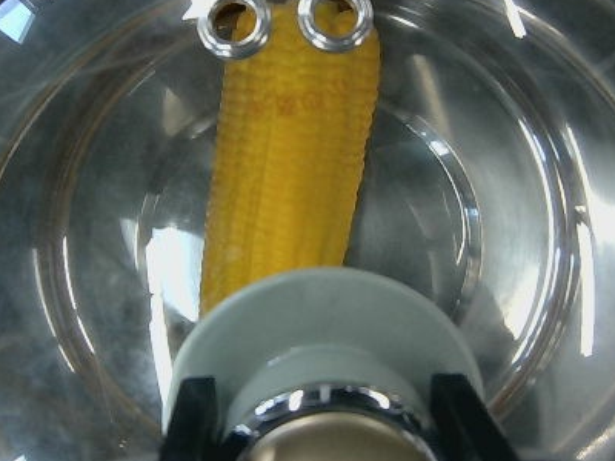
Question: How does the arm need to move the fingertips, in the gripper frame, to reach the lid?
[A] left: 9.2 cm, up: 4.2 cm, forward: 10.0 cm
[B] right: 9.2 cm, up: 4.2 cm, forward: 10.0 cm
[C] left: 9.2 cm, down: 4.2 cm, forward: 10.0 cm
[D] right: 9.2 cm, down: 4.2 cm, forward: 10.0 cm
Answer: B

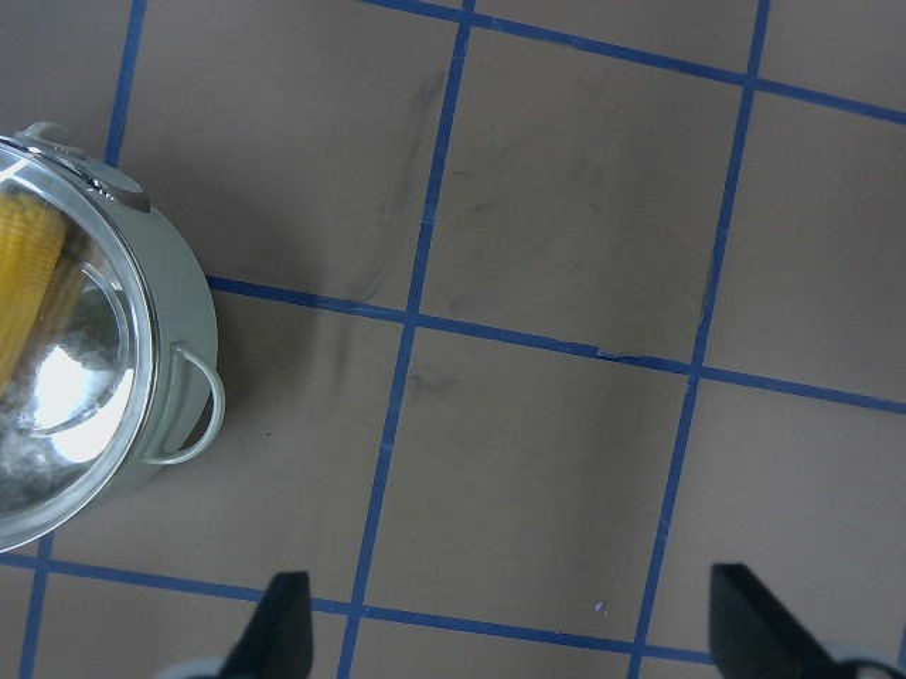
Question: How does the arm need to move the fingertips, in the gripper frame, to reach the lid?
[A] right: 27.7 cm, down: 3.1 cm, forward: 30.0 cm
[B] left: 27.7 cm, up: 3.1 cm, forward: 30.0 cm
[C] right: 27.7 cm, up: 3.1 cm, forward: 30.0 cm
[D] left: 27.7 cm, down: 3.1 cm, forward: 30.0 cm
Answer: B

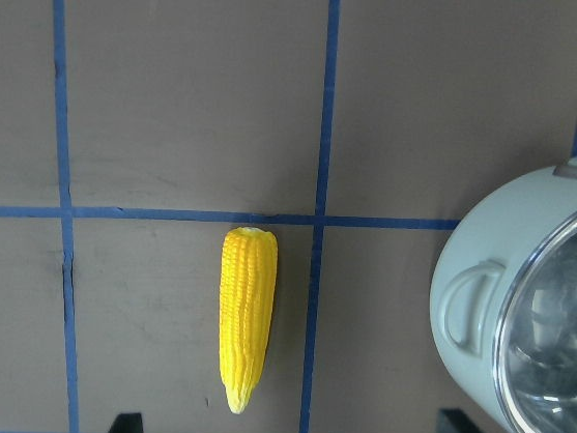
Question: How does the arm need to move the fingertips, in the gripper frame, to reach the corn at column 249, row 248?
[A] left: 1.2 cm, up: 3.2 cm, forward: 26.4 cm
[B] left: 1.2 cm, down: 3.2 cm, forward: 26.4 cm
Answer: A

